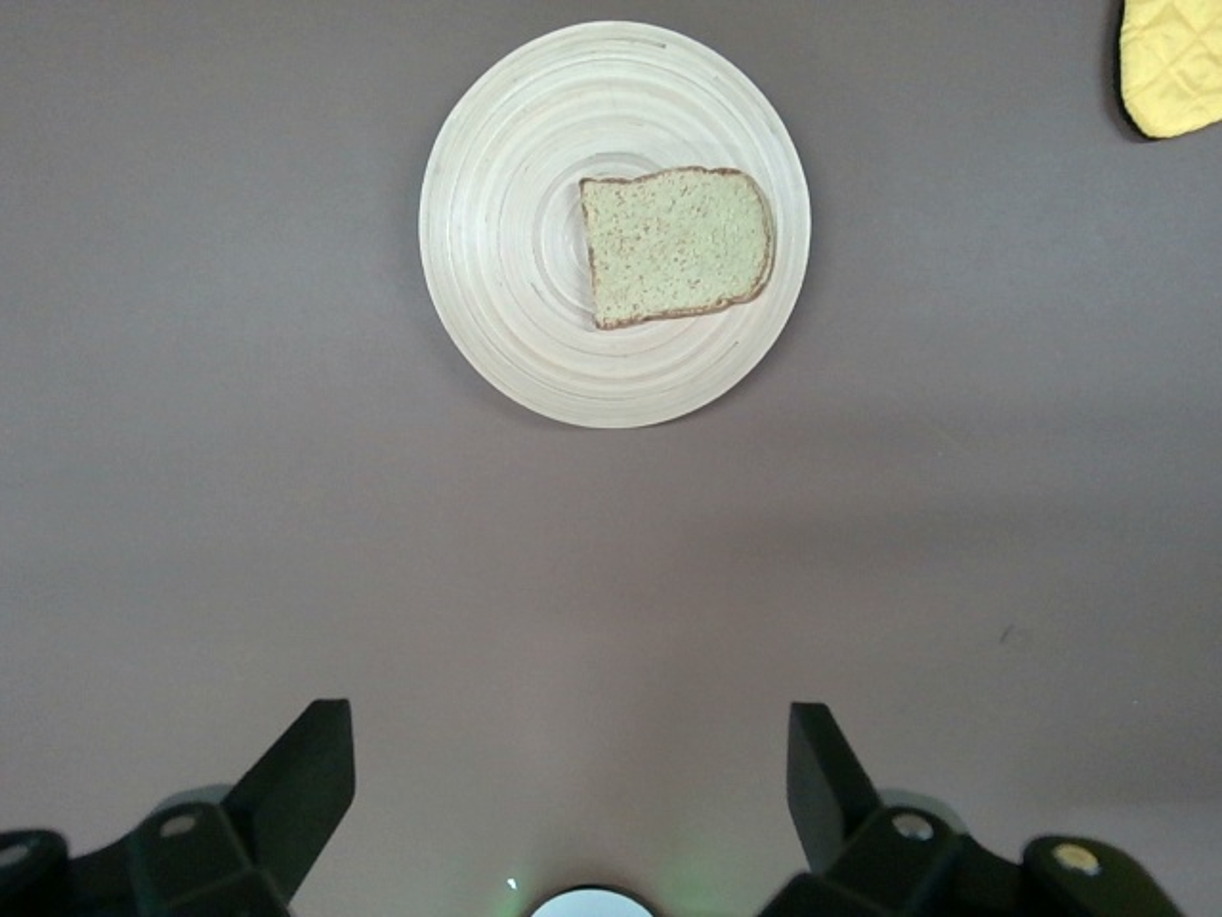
**Question:** Measured side to side, is the bread larger than 3.3 in? (yes/no)
**Answer:** Yes.

**Question:** What is the Euclidean distance between the plate at (600, 100) and the bread at (676, 237) in inches?
**Answer:** Approx. 4.8 in.

**Question:** check: width of the plate at (600, 100) < 5 in? (yes/no)
**Answer:** No.

**Question:** Need depth of the bread from the camera. Give it in inches.
**Answer:** Approx. 22.7 in.

